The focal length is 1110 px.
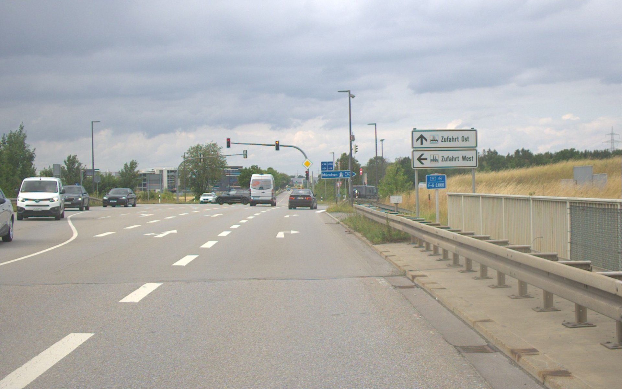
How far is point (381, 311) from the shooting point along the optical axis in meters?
13.4

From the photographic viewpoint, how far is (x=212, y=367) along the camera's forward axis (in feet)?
30.1

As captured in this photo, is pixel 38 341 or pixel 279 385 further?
pixel 38 341

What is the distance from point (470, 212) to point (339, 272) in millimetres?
5249

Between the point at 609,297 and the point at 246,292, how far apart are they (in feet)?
26.5

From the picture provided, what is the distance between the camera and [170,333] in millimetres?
11276

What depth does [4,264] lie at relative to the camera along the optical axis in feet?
69.9

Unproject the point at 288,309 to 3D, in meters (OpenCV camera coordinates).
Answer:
(-0.24, 1.44, 13.51)

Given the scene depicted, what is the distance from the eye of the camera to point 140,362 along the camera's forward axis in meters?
9.39

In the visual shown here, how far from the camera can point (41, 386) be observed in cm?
833

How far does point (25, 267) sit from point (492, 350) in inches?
486

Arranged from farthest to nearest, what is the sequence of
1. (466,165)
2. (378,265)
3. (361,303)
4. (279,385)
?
(466,165) → (378,265) → (361,303) → (279,385)

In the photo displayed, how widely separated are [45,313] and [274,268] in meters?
7.69

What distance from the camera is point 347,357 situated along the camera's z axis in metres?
9.82

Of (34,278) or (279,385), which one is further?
(34,278)

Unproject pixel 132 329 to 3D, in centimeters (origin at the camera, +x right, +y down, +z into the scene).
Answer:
(-184, 144, 1160)

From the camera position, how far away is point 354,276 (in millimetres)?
18667

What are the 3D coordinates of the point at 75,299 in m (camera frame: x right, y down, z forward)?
(-3.10, 1.43, 14.72)

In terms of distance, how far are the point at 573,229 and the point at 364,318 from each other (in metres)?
3.72

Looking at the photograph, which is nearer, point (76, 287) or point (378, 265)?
point (76, 287)

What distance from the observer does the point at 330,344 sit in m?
10.6

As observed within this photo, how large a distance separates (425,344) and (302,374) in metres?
2.01

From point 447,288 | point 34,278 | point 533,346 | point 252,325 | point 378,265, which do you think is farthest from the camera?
point 378,265
